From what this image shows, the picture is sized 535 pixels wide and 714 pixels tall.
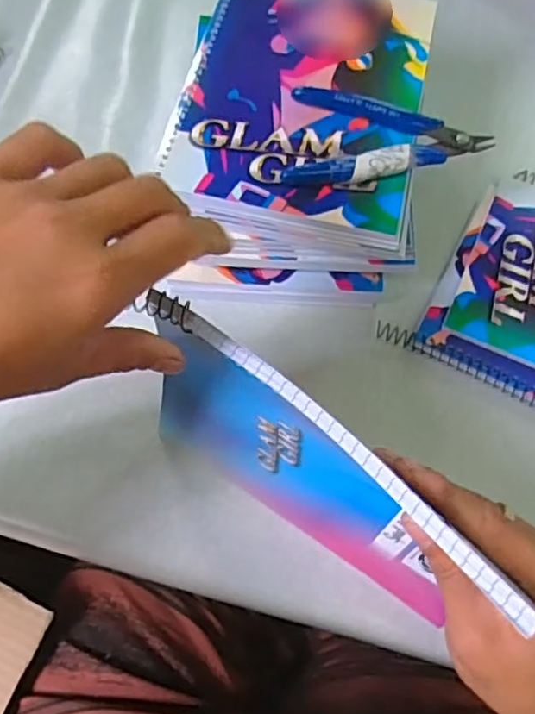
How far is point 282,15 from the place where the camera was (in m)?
0.41

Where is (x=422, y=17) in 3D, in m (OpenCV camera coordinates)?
(0.104, -0.227, 0.408)

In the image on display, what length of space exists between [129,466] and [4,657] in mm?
189

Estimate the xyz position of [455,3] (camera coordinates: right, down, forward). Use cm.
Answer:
(17.1, -32.2, 55.4)

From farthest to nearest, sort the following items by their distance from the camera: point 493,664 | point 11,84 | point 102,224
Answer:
point 11,84
point 493,664
point 102,224

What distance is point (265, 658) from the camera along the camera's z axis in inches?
19.97

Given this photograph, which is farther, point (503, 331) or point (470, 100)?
point (470, 100)

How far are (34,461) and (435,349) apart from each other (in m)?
0.26

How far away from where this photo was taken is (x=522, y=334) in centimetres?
40.4

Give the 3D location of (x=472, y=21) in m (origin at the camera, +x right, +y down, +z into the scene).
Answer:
(0.184, -0.301, 0.547)

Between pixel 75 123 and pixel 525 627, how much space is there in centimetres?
45.3

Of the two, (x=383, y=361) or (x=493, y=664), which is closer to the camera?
(x=493, y=664)

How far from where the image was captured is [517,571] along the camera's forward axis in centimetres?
24.3

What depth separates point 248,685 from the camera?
0.47 metres

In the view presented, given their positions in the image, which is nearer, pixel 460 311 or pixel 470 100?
pixel 460 311

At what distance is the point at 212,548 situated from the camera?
1.186ft

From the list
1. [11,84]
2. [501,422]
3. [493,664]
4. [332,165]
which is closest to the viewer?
[493,664]

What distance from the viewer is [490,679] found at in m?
0.26

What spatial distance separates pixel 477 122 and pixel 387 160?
0.20m

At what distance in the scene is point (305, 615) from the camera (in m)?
0.36

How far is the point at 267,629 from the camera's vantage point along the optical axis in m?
0.54

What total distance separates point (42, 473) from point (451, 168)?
367mm

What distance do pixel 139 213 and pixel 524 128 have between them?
398 mm
